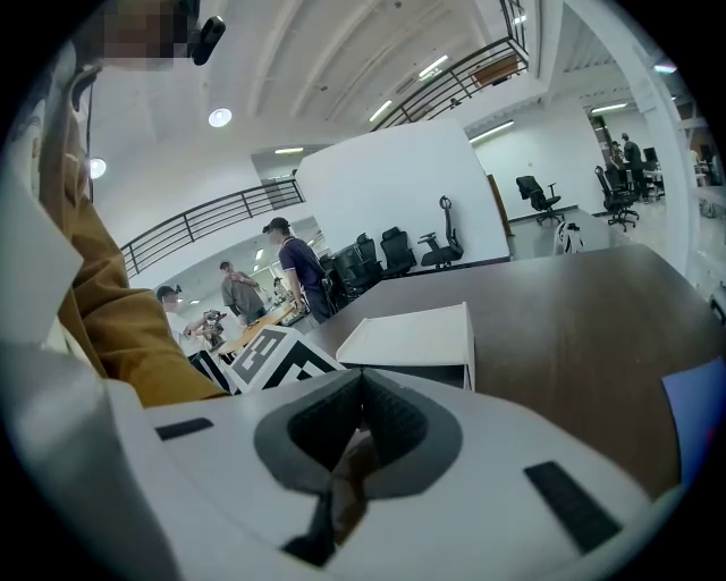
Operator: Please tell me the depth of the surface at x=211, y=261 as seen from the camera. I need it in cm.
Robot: 323.2 cm
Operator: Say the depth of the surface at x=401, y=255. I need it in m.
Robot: 2.848 m
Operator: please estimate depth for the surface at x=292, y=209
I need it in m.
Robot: 4.103 m
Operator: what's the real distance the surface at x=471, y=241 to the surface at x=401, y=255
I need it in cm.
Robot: 113.5 cm
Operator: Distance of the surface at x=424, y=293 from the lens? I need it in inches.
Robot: 24.1 in
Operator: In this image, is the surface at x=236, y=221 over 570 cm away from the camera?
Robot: no
